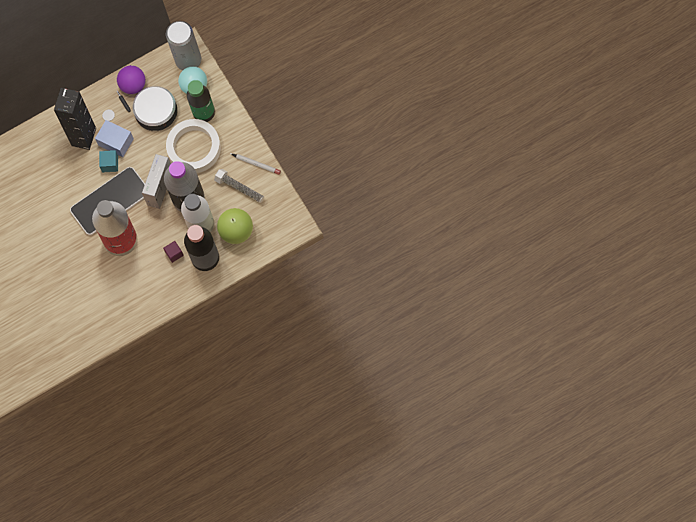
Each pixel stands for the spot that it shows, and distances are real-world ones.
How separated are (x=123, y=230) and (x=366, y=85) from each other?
109.9 cm

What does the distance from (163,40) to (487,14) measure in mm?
743

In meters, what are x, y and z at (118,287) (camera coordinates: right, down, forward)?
(-0.442, 0.051, 4.741)

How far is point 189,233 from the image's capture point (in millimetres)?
4610

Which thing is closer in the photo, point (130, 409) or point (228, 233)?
point (228, 233)

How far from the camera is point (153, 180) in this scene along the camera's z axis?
4730 mm

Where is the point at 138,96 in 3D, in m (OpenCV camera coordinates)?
(-0.411, -0.324, 4.830)

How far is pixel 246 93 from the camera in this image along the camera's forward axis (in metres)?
5.606

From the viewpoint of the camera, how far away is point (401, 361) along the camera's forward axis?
5.373 meters

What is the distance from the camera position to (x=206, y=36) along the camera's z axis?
5659 mm

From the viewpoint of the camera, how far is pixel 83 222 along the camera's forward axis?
478.1 centimetres

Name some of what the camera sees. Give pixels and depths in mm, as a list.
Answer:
- box [156, 182]: 4728 mm

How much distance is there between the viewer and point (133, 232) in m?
4.718

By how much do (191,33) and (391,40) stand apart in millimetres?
954

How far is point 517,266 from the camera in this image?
5.423m

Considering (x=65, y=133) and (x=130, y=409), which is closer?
(x=65, y=133)

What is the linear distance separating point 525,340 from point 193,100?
1.042 meters
